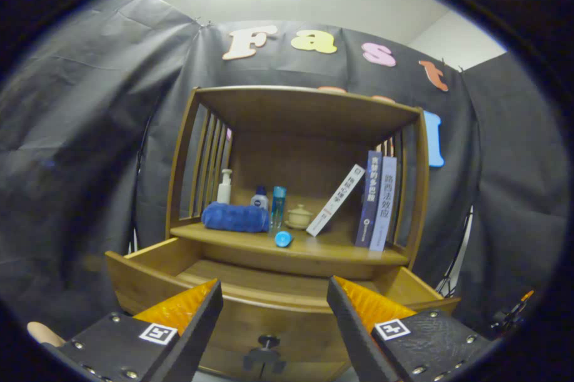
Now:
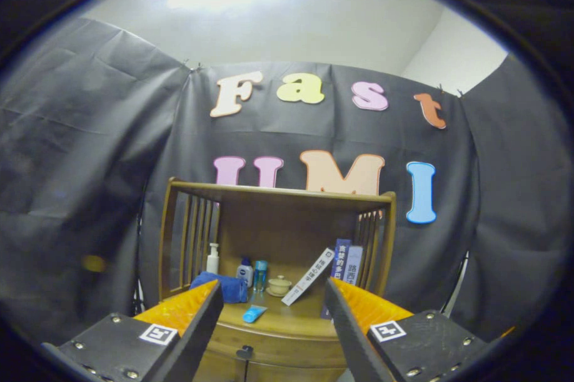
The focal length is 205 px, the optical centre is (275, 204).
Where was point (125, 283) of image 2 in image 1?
[123, 228]
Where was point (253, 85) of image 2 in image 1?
[267, 35]
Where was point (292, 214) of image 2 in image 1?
[309, 145]
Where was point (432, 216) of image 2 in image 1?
[440, 161]
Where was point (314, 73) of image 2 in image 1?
[326, 31]
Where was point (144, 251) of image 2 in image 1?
[145, 191]
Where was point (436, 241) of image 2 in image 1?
[446, 186]
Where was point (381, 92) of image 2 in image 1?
[389, 53]
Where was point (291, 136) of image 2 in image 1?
[306, 75]
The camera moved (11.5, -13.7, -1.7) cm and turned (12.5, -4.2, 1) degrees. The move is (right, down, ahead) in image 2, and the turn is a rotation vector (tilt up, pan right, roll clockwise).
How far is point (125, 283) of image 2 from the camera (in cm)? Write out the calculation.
Match in image 1: (123, 228)
Lens distortion: too large to triangulate
Depth by eye ~ 65.2 cm
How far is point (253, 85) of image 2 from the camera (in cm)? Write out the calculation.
Match in image 1: (267, 35)
Lens distortion: too large to triangulate
Depth by eye ~ 95.7 cm
